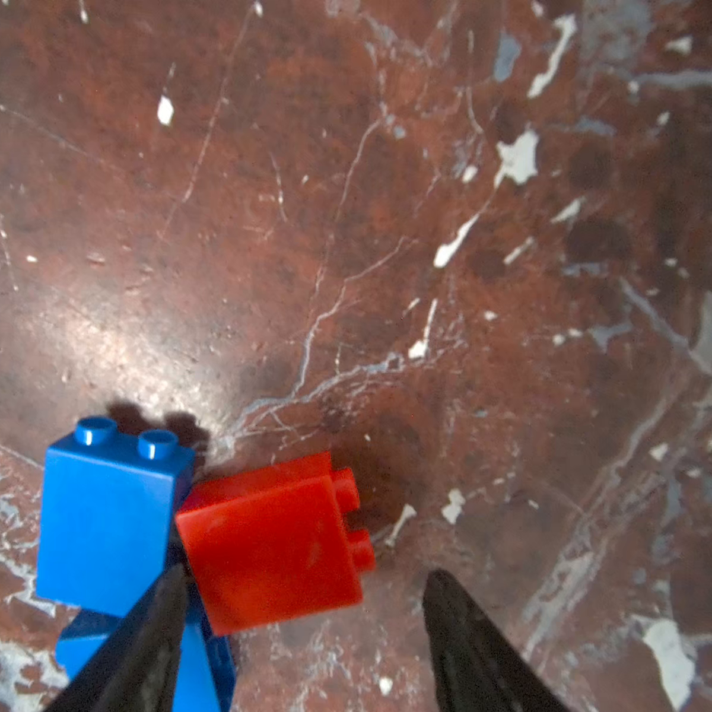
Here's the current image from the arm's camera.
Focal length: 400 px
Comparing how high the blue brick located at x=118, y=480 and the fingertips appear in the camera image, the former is higher.
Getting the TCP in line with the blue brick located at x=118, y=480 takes 1.7 inches to the left and 0.9 inches up.
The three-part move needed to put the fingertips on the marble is 1.7 inches to the right, 2.7 inches up and 1.4 inches forward.
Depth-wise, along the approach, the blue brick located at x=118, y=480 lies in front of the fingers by 0.4 inches.
